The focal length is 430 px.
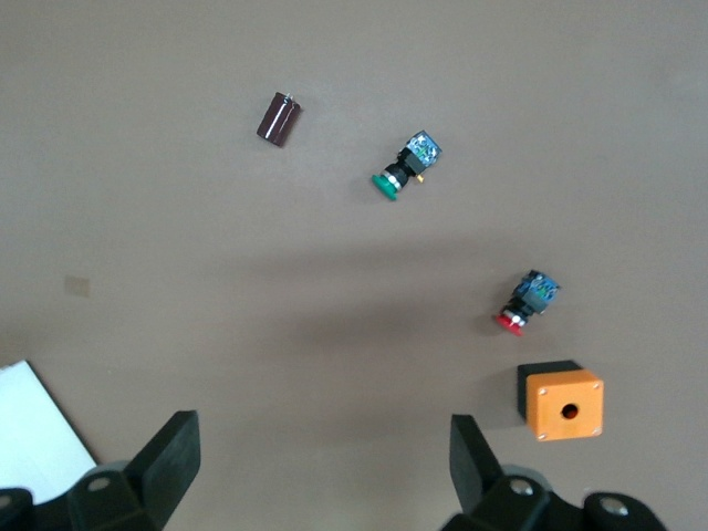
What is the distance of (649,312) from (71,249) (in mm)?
725

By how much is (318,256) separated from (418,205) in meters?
0.135

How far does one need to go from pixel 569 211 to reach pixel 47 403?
2.284 ft

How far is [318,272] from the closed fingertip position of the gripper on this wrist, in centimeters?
36.6

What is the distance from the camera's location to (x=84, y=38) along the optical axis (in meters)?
0.465

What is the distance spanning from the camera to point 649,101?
49.2 cm

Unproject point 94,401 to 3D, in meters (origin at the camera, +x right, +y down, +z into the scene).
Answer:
(-0.341, 0.174, 0.551)

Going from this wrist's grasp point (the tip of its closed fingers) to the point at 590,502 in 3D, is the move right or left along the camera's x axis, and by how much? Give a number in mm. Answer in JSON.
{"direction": "right", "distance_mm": 65}

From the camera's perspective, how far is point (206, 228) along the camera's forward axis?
20.07 inches

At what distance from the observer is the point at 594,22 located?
474 millimetres

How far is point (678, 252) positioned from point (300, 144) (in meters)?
0.484

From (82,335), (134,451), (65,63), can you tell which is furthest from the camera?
(134,451)

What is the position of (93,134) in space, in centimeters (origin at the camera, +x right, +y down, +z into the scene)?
(-30.1, -15.2, 48.6)

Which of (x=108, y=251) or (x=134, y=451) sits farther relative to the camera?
(x=134, y=451)

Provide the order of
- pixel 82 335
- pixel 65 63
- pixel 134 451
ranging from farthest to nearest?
pixel 134 451 > pixel 82 335 > pixel 65 63

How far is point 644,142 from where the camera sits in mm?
501

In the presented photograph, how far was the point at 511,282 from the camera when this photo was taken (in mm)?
531

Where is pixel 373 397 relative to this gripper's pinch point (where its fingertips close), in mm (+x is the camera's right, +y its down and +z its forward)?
(32, 111, 395)

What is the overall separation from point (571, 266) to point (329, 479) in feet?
1.394

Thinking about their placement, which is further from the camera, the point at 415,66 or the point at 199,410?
the point at 199,410

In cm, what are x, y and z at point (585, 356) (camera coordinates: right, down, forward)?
(29.8, 11.7, 55.4)

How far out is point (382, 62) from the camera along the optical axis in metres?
0.477

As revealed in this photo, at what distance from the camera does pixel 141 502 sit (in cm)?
11.3

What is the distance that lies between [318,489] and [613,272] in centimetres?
48.2

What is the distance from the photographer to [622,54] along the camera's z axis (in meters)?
0.481

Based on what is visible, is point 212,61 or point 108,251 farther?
point 108,251

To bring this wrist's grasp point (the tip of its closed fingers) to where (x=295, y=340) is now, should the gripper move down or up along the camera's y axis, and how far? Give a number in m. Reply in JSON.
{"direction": "down", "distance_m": 0.032}
